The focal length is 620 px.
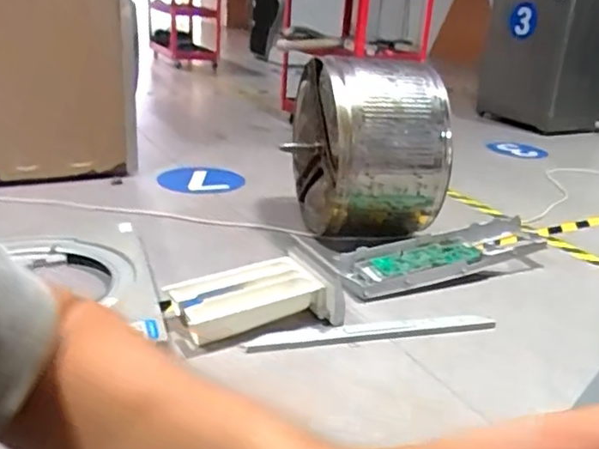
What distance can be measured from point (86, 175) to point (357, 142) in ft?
3.171

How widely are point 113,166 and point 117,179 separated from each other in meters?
0.045

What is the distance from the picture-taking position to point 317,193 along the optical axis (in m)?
1.679

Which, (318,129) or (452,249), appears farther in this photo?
(318,129)

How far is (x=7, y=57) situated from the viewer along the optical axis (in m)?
1.837

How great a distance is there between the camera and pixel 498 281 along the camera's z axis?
153.0 centimetres

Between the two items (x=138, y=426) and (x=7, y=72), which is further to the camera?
(x=7, y=72)

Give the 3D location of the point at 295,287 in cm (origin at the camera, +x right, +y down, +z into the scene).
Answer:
(-0.7, 13.3, 132.8)

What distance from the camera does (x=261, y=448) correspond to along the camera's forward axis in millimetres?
197

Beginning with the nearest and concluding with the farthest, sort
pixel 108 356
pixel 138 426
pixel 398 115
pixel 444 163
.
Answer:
pixel 138 426 < pixel 108 356 < pixel 398 115 < pixel 444 163

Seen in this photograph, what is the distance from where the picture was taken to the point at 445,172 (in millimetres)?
1632

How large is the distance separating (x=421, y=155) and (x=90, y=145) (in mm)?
1003

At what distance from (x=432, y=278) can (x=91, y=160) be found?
111.8cm

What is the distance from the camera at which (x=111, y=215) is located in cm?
167.1

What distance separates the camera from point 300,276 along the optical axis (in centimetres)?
133.9

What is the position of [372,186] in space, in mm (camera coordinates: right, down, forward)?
(178, -91, 1492)

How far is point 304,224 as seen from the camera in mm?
1744

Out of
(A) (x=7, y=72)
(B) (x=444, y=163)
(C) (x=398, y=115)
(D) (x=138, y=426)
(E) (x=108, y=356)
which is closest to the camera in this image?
(D) (x=138, y=426)

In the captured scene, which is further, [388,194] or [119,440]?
[388,194]

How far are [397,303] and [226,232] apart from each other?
0.576 meters

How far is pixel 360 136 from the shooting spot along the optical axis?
1.485 m

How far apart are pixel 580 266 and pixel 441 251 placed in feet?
1.359

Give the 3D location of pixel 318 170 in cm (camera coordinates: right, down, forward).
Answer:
(5.3, -14.5, 166.8)
